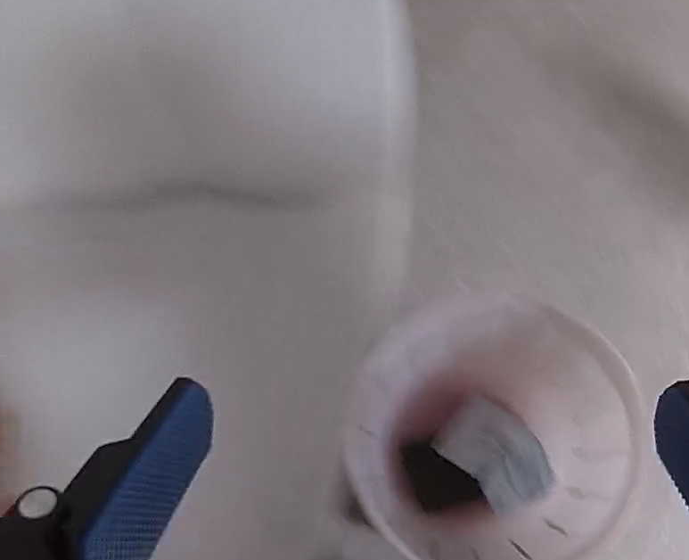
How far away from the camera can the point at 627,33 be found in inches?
47.87

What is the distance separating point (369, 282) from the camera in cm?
23.8

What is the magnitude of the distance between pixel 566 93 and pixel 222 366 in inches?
46.19

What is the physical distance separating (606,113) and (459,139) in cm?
36.7

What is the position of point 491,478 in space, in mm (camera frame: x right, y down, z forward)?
(155, 221, 563)

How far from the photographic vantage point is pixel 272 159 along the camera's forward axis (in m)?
0.263

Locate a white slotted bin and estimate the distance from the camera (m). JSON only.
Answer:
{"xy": [589, 401], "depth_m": 0.471}

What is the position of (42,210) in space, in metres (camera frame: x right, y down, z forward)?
(-0.165, -0.034, 0.263)

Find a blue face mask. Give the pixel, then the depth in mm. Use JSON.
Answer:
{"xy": [508, 458], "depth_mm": 567}

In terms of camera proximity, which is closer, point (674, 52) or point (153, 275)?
point (153, 275)

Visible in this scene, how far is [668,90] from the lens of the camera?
3.743ft

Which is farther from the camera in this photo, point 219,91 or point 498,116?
point 498,116

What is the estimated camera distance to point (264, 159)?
0.264m

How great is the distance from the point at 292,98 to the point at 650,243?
3.184 feet

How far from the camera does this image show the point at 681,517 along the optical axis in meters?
0.799

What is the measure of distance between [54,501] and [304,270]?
174 millimetres

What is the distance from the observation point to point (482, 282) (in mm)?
994

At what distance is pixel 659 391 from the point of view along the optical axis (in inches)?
35.01

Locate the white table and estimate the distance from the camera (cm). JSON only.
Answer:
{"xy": [132, 61], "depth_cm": 29.7}
